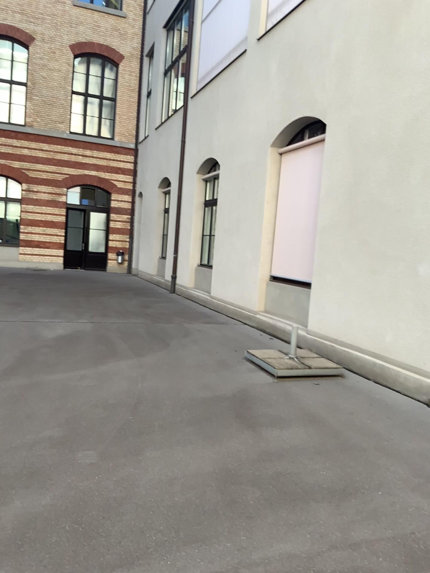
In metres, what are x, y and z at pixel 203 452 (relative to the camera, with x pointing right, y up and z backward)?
(-0.08, -1.14, -3.28)

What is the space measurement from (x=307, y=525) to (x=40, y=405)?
2.44 meters

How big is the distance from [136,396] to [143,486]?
1.59 meters

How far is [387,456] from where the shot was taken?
3.39 m

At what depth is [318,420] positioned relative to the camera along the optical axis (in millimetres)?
4023

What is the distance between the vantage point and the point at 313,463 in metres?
3.21

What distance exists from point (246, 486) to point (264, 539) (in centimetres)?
51

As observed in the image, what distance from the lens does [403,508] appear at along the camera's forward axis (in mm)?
2719

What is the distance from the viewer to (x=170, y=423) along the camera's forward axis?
376cm

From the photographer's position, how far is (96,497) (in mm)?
2627

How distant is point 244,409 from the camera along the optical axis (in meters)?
4.16

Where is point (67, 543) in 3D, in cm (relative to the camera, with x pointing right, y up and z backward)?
(-69, -120, -223)

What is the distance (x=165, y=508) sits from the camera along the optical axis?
2557 millimetres

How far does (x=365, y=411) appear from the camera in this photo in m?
4.32

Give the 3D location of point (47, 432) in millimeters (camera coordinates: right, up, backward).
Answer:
(-1218, -1062, -3467)
